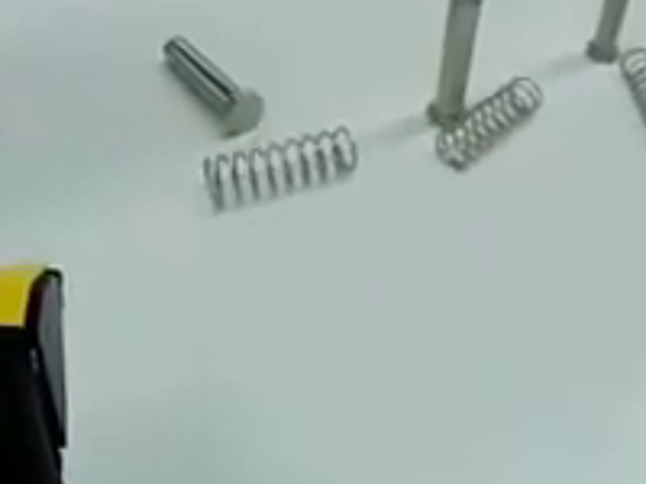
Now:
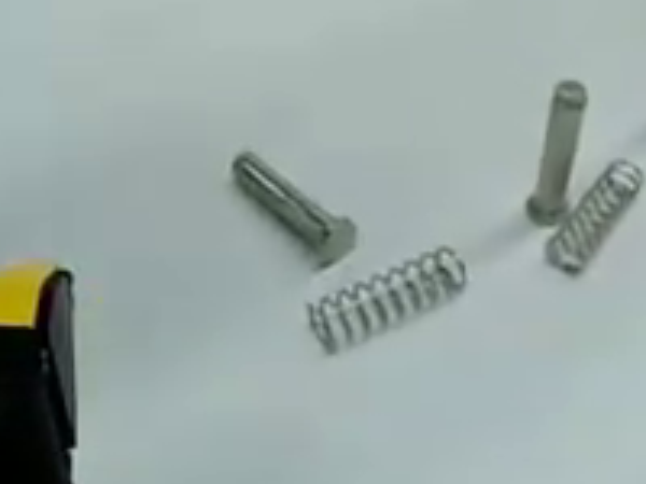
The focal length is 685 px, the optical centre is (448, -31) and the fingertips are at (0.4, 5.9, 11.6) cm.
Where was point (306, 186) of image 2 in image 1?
[222, 65]
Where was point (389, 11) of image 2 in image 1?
out of view
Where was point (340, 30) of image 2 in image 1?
out of view
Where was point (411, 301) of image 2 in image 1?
[302, 173]
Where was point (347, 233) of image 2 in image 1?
[253, 107]
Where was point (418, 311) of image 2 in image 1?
[307, 183]
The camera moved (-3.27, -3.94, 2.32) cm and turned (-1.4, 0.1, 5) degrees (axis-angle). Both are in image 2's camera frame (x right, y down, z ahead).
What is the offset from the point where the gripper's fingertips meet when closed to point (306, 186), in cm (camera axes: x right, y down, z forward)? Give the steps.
Match in image 1: (222, 65)
Lens distortion: large, but it mostly cancels out here
With the camera's turn undone = (222, 65) rotated by (1.4, -0.1, -5) degrees = (230, 67)
Disparity in y = 67 - 186 = -119 px
Pixels from centre = 67 - (-31) = 98 px
Depth = (focal length * move down - pixels from centre * move ahead) / disparity = (685 * (-3.94) - 98 * 2.32) / (-119) = (-2698.9 - 227.36) / (-119) = -2926.26 / (-119) = 24.6 cm
Right of the camera: about -5.4 cm
Down from the camera: about 8.2 cm
Offset = (right, down, depth) - fingertips = (-5.4, 8.2, 24.6) - (0.4, 5.9, 11.6) = (-5.8, 2.3, 13.0) cm
Would closing now pinch that exact spot? no
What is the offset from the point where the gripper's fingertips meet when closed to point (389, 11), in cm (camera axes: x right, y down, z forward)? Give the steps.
Match in image 1: out of view, so can't triangulate
Depth by eye: about 37.5 cm
Right of the camera = (x - centre x) * depth / focal length = (389 - 448) * 37.5 / 685 = -3.2 cm
Down from the camera = (y - centre y) * depth / focal length = (11 - (-31)) * 37.5 / 685 = 2.3 cm
Offset = (right, down, depth) - fingertips = (-3.2, 2.3, 37.5) - (0.4, 5.9, 11.6) = (-3.6, -3.6, 25.9) cm
Would closing now pinch that exact spot? no
